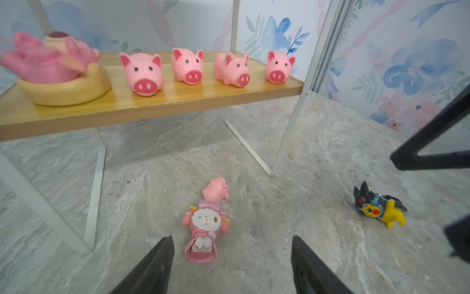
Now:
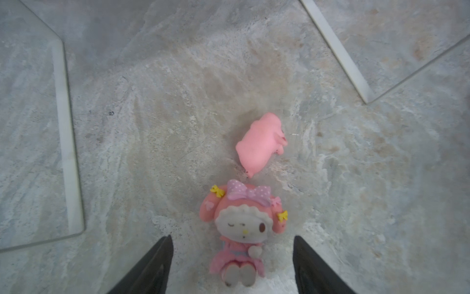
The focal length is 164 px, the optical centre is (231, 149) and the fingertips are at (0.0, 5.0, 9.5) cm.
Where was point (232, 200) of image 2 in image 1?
[200, 207]
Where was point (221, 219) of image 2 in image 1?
[194, 215]
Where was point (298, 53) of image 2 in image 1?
[236, 156]
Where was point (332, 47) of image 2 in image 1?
[252, 154]
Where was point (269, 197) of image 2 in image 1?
[220, 209]
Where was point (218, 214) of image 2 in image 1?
[193, 215]
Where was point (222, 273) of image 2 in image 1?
[192, 247]
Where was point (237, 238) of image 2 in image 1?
[202, 226]
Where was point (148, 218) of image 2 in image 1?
[142, 239]
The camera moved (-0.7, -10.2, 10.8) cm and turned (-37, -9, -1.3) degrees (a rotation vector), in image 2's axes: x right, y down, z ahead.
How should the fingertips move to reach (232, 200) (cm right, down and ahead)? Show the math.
Match in image 1: (200, 207)
Lens distortion: small
With the camera's turn undone = (200, 207) rotated by (37, 9, 1.3) degrees = (227, 97)
Parallax in y = 97 - 200 = -103 px
Pixels from centre = 97 - 149 = -52 px
Depth = (focal length × move down - pixels from centre × move ahead) / parallax = (164 × (-10.2) - (-52) × 10.8) / (-103) = (-1672.8 - (-561.6)) / (-103) = -1111.2 / (-103) = 10.8 cm
Right of the camera ≈ 0.0 cm
Down from the camera ≈ 3.1 cm
Offset = (right, down, depth) - fingertips = (0.0, 3.1, 10.8) - (0.0, 5.0, 9.5) = (0.0, -1.9, 1.3) cm
Between the fingers? no
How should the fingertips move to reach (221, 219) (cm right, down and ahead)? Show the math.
Match in image 1: (194, 215)
Lens distortion: small
With the camera's turn undone = (194, 215) rotated by (37, 9, 1.3) degrees = (222, 104)
Parallax in y = 104 - 219 = -115 px
Pixels from centre = 104 - 149 = -45 px
Depth = (focal length × move down - pixels from centre × move ahead) / parallax = (164 × (-10.2) - (-45) × 10.8) / (-115) = (-1672.8 - (-486)) / (-115) = -1186.8 / (-115) = 10.3 cm
Right of the camera ≈ -0.7 cm
Down from the camera ≈ 4.1 cm
Offset = (right, down, depth) - fingertips = (-0.7, 4.1, 10.3) - (0.0, 5.0, 9.5) = (-0.7, -0.9, 0.8) cm
Between the fingers? maybe
